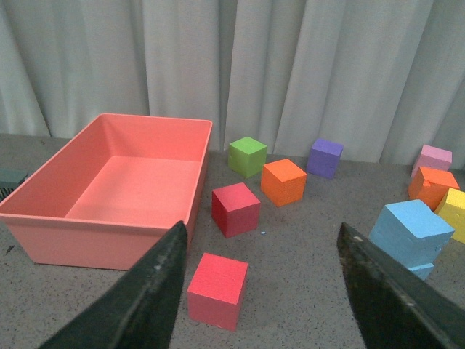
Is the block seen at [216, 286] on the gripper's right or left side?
It's left for the block seen at [216, 286].
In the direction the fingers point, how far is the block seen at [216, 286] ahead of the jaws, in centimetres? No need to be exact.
About 15 cm.
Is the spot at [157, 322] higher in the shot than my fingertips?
No.
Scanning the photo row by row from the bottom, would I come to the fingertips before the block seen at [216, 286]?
No.
